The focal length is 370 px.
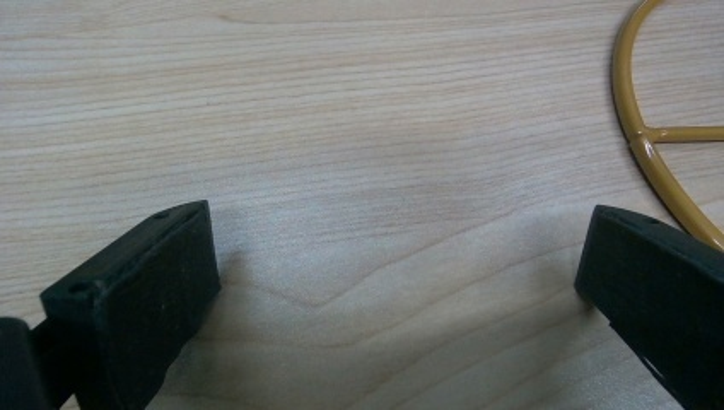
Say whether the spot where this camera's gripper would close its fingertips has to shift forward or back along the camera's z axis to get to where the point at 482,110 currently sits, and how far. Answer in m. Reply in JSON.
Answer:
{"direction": "forward", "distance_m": 0.028}

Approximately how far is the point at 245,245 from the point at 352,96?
0.221 feet

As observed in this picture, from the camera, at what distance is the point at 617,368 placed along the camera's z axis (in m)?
0.109

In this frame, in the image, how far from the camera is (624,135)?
0.140 m

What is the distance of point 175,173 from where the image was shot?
0.414ft

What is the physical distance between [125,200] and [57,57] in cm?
7.1

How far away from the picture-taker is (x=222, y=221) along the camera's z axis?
4.77 inches

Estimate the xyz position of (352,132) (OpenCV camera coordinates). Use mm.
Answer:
(-4, -27, 135)

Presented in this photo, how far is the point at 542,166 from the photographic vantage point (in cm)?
13.4

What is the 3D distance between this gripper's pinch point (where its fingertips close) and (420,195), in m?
0.020

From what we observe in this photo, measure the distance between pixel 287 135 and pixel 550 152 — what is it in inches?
3.80

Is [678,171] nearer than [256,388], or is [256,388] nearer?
[256,388]

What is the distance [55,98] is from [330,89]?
0.100 metres

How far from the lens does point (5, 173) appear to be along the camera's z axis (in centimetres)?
12.3

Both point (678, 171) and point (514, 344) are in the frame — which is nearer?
point (514, 344)

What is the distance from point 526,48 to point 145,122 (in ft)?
0.501

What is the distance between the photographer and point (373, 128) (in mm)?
136

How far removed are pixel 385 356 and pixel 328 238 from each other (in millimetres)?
40

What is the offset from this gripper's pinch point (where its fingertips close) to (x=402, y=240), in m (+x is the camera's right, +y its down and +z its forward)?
(0.003, 0.004, 0.008)

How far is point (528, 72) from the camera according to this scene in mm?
150

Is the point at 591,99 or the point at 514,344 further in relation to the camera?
the point at 591,99

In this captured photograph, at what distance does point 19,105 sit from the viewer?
0.435ft

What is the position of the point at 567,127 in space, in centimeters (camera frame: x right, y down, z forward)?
(7.9, -3.0, 14.1)

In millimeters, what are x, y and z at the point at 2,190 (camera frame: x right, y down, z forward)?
(-118, -5, 121)

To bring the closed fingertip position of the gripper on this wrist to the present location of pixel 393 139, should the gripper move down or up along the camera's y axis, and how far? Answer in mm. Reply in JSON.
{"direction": "up", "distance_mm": 31}
